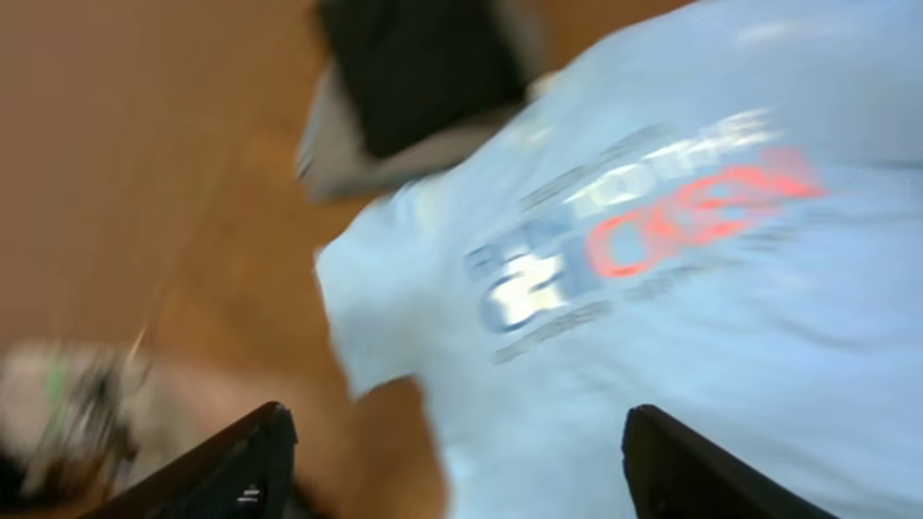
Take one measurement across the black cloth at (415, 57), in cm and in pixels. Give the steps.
Actual size ≈ 17.5 cm
Opposite edges: (345, 82), (497, 28)
Apparent size = √((497 - 345)² + (82 - 28)²) = 161 px
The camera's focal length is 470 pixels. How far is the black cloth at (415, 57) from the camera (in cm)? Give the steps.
Depth = focal length × actual size / apparent size = 470 × 17.5 / 161 = 51.1 cm
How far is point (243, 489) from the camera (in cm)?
7.6
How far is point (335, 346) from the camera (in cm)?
57.8
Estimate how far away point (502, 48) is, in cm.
47.4
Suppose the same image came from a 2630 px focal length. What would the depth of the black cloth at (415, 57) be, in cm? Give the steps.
Depth = focal length × actual size / apparent size = 2630 × 17.5 / 161 = 285.9 cm
